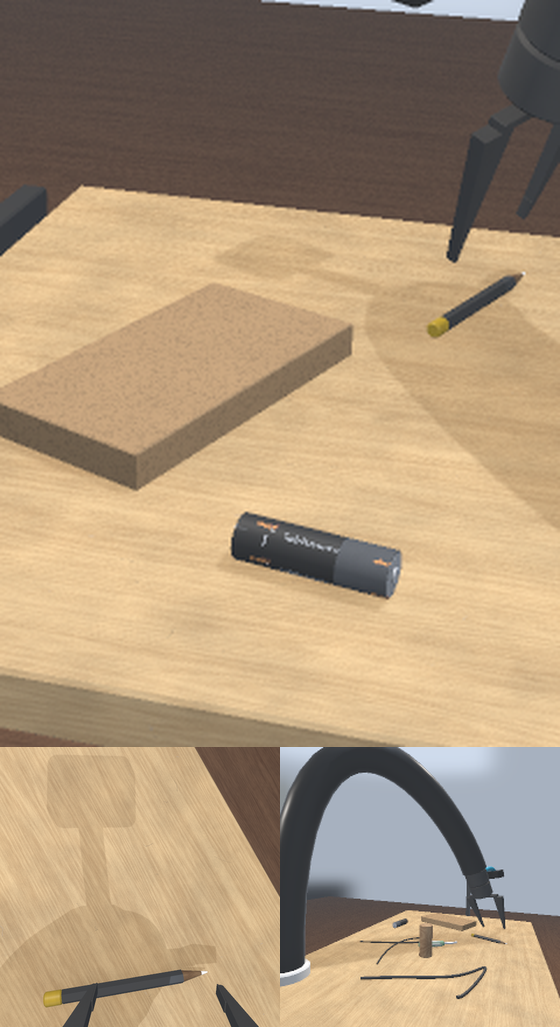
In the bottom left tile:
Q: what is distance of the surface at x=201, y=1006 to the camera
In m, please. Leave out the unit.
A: 0.184
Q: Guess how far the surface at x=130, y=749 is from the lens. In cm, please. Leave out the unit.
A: 19.9
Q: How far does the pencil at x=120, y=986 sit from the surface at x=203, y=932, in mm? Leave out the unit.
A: 74
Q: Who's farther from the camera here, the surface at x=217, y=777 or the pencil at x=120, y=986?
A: surface at x=217, y=777
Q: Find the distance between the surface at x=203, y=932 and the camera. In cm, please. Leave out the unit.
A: 19.1
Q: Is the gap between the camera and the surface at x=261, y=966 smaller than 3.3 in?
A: No.
